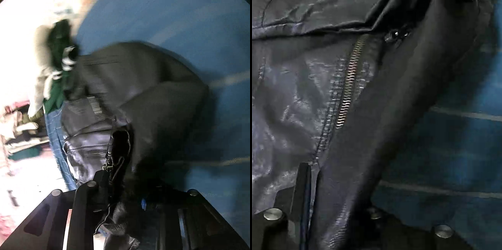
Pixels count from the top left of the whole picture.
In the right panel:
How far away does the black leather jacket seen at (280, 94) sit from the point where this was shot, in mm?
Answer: About 228 mm.
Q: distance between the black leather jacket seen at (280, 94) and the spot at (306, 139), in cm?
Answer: About 6.1 cm.
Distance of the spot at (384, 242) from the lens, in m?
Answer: About 0.072 m.
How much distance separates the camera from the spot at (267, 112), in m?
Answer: About 0.225 m.
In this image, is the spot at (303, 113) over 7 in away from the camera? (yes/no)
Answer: Yes.
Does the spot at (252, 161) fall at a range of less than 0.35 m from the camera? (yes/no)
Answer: Yes.
